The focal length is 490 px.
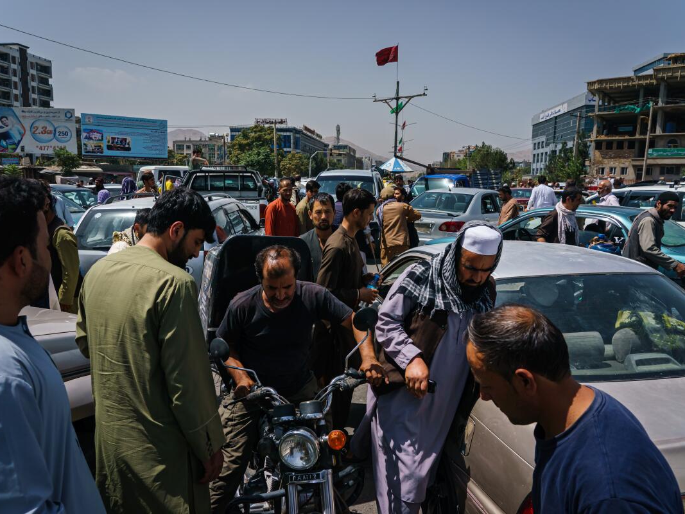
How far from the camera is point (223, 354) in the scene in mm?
2417

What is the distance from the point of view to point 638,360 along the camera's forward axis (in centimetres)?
258

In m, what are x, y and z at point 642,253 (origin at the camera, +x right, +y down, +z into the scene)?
(3.59, -0.04, 5.95)

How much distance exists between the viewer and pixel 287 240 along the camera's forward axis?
153 inches

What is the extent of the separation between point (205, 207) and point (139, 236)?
542 millimetres

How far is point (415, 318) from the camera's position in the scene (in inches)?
101

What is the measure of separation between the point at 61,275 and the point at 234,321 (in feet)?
8.30

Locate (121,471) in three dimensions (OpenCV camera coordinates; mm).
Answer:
(-892, 865, 1989)

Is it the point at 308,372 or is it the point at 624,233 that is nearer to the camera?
the point at 308,372

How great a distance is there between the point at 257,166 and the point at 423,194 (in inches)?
2231

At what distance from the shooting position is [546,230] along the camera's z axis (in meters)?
6.90

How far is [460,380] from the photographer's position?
98.5 inches

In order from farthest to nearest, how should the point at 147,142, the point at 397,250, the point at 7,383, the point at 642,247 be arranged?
the point at 147,142
the point at 397,250
the point at 642,247
the point at 7,383

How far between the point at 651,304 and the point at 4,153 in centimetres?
5403

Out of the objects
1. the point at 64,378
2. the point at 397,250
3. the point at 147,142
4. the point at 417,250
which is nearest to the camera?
the point at 64,378

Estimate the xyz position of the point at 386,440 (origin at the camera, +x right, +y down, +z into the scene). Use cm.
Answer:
(23, 97, 263)

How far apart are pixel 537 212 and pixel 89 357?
23.1 ft

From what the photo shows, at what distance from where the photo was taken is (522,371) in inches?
53.1

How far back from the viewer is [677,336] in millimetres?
2779

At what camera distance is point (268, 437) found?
2.29m

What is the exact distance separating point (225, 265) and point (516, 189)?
71.8 feet

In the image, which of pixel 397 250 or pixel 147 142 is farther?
pixel 147 142

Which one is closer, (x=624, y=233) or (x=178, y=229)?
(x=178, y=229)
